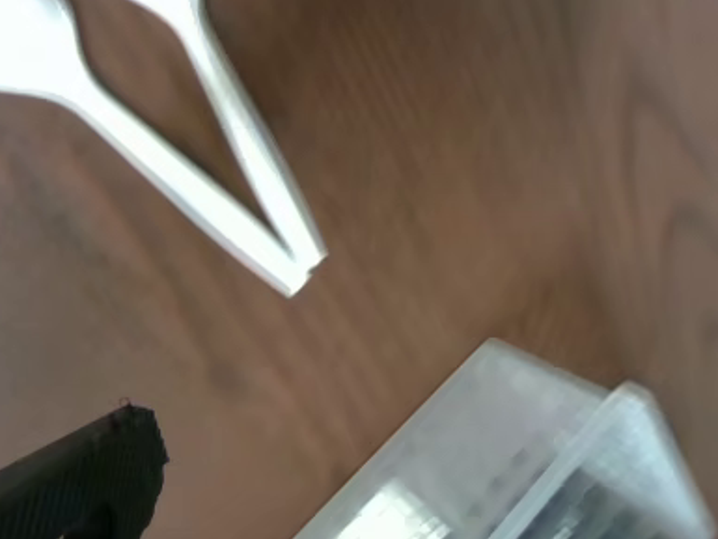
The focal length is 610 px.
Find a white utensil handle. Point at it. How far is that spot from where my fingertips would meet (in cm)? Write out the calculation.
Where the fingertips would meet: at (432, 440), depth ≈ 9.5 cm
White utensil handle: at (176, 176), depth ≈ 20.6 cm
Ahead = object depth − fingertip depth = 20.6 − 9.5 = 11.1 cm
Right of the fingertips ≈ -8.9 cm
Down from the fingertips ≈ -5.1 cm
Straight-line distance = √(ahead² + right² + down²) = √(11.1² + (-8.9)² + (-5.1)²) = 15.1 cm
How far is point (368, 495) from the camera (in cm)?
27.0
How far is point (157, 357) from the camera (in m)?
0.218
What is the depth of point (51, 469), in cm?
7.1
